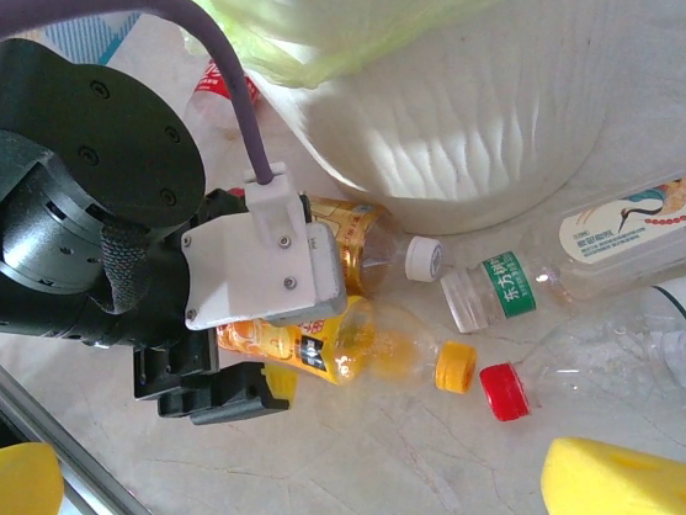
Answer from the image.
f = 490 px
**Question:** Seen from in front of a backlit sign showing this photo, does the yellow-green liner appear to the left or right of the bird-label bottle at (623, 226)?
**Answer:** left

**Question:** After rotating this photo by 180 degrees, is the yellow-green liner to the left or right of the red cap at (504, 389)?
**Answer:** right

**Question:** In a horizontally flipped copy of this photo, which side would the red cap at (504, 389) be on compared with the bird-label bottle at (623, 226), right or left?
**Answer:** right

